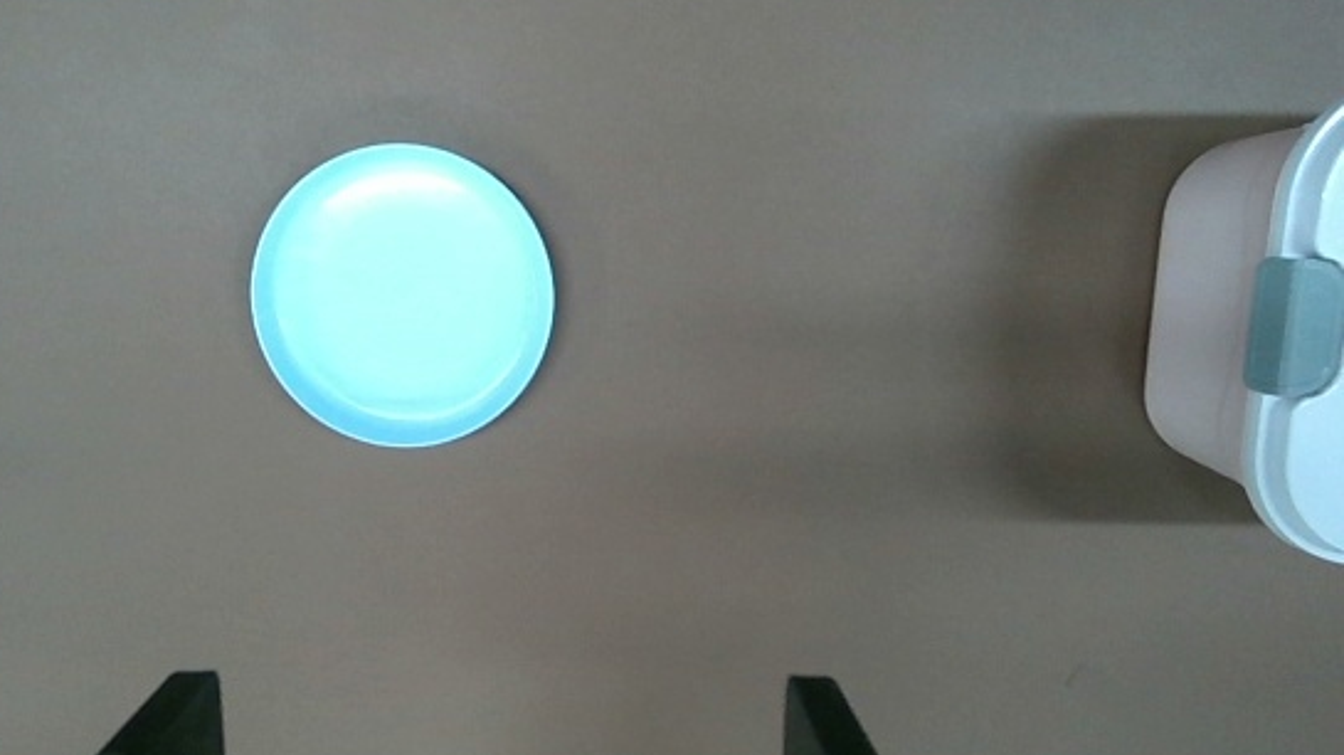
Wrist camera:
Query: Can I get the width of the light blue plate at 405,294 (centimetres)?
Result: ~18.7 centimetres
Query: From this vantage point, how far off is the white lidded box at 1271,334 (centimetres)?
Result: ~44.7 centimetres
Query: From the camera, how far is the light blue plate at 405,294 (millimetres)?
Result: ~598 millimetres
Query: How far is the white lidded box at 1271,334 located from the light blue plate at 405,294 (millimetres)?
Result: ~459 millimetres
